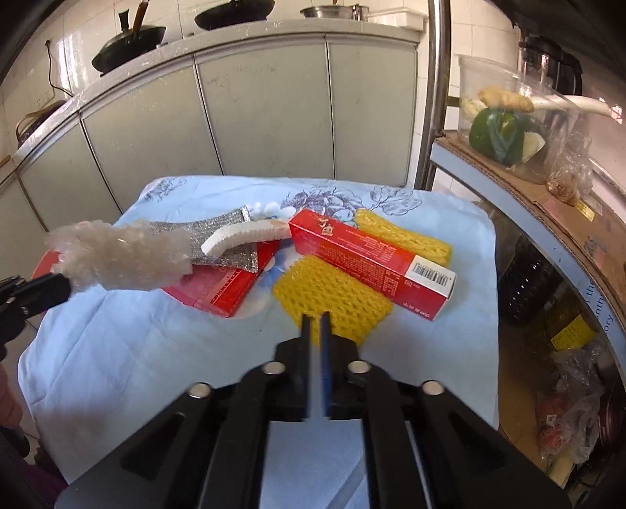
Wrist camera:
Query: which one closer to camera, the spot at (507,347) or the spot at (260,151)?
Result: The spot at (507,347).
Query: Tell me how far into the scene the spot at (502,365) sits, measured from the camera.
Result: 16.6 inches.
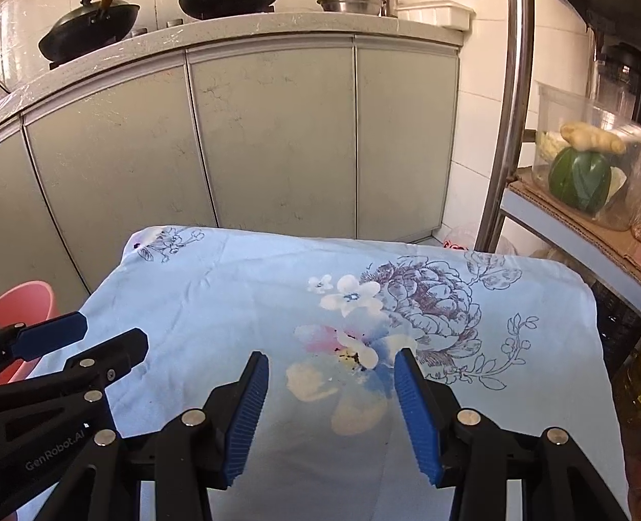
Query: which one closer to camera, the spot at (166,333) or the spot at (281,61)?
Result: The spot at (166,333).
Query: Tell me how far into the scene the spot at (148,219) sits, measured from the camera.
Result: 25.8 inches.
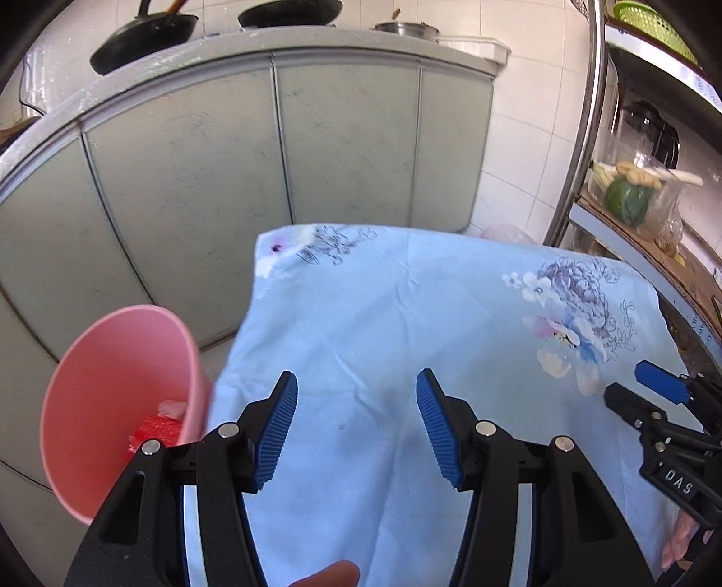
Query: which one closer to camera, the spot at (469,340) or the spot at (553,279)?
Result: The spot at (469,340).
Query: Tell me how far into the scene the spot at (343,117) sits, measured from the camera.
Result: 20.8 inches.
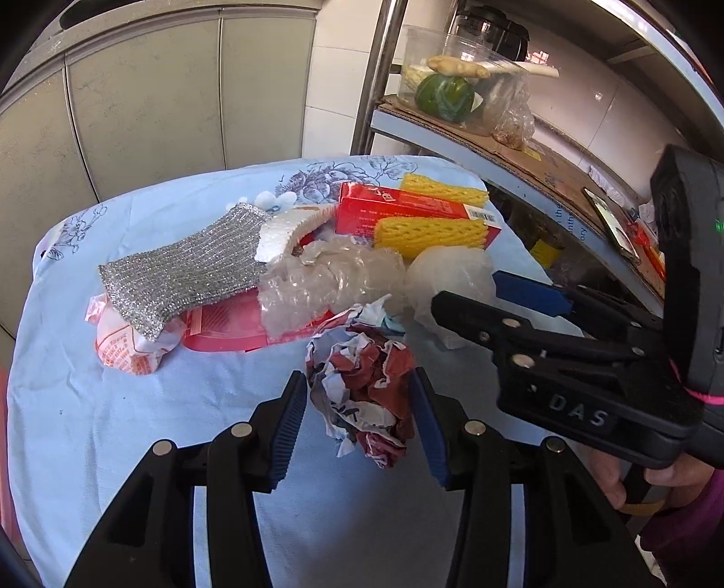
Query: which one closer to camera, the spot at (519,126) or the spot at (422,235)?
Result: The spot at (422,235).
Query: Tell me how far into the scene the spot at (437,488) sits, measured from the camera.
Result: 5.0 inches.
